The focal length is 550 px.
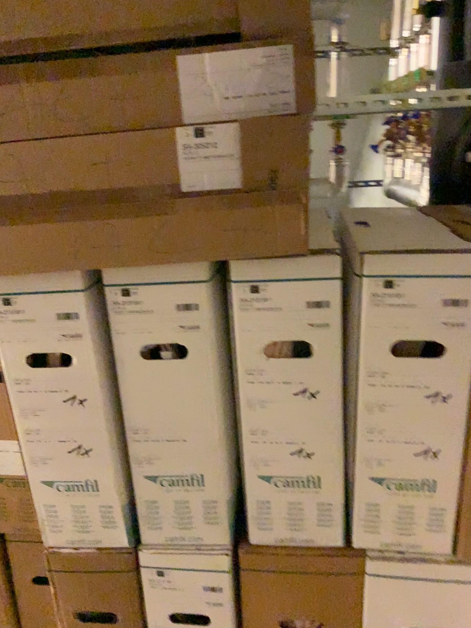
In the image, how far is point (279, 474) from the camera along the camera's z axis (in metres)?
1.11

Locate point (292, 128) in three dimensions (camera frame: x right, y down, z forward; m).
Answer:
(0.09, -0.28, 0.85)

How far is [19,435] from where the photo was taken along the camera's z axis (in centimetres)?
114

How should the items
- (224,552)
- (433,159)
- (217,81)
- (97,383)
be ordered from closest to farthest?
1. (217,81)
2. (97,383)
3. (224,552)
4. (433,159)

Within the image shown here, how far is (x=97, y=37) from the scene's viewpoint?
0.83 metres

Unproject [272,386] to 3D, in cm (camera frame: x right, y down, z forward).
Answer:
(7, 14, 105)

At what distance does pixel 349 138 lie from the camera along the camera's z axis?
3225mm

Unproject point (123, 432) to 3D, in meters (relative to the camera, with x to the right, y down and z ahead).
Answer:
(-0.23, 0.24, 1.12)

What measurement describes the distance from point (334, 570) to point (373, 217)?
28.9 inches

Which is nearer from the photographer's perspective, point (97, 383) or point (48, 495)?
point (97, 383)

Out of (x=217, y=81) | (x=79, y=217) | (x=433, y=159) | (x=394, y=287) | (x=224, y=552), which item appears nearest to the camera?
(x=217, y=81)

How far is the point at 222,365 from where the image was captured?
106 cm

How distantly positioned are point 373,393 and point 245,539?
45 cm

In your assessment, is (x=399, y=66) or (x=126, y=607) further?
(x=399, y=66)

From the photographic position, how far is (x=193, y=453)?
43.5 inches

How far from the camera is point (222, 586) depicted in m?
1.18

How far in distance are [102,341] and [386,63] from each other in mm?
2760

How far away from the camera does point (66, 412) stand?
3.60 feet

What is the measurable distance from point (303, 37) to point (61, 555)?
1109 millimetres

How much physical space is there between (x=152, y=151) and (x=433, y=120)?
110cm

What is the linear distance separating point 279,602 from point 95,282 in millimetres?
774

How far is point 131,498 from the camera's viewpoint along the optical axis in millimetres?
1166

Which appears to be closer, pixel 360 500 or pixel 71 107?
pixel 71 107
